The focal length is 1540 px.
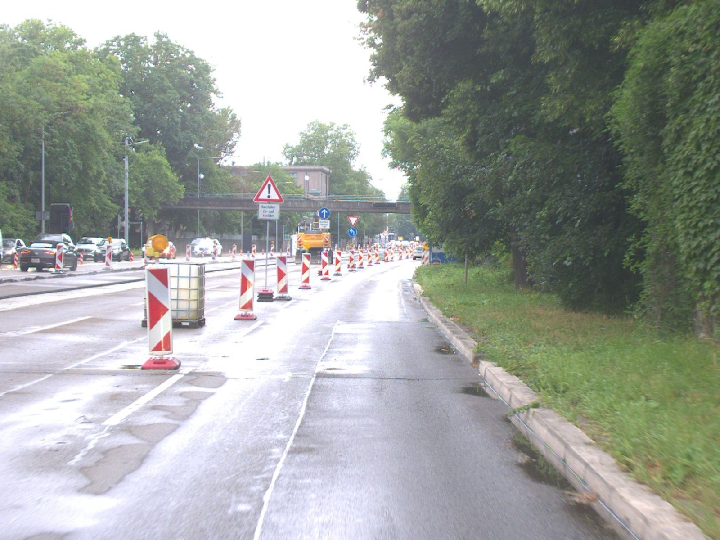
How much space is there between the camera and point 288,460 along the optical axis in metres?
10.8

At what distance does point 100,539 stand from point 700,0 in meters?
14.6

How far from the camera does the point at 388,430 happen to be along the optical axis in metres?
12.5

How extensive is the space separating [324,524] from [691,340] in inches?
376

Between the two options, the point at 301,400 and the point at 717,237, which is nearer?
the point at 301,400

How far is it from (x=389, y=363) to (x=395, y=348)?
2.57 metres

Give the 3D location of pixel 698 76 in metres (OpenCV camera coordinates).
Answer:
(4.17, -2.37, 18.96)

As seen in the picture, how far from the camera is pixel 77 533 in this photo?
26.6 ft

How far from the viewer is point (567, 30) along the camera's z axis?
74.0ft

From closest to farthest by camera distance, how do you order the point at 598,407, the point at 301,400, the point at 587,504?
the point at 587,504 < the point at 598,407 < the point at 301,400

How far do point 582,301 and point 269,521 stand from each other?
20.2m

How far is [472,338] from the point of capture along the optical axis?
2295cm

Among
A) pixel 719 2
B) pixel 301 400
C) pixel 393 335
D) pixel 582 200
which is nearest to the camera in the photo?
pixel 301 400

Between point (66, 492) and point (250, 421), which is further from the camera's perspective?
point (250, 421)

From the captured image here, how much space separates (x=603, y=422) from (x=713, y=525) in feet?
14.5

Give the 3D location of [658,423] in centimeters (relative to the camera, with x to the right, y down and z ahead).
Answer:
(192, 98, 990)

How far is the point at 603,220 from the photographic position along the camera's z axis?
89.0ft

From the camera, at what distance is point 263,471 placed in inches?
401

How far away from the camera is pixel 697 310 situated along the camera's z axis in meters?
19.8

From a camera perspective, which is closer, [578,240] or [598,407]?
[598,407]

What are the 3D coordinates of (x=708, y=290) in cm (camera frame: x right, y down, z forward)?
(439, 25, 1941)

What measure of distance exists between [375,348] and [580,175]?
7.72 metres

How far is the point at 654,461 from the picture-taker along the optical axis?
29.2ft
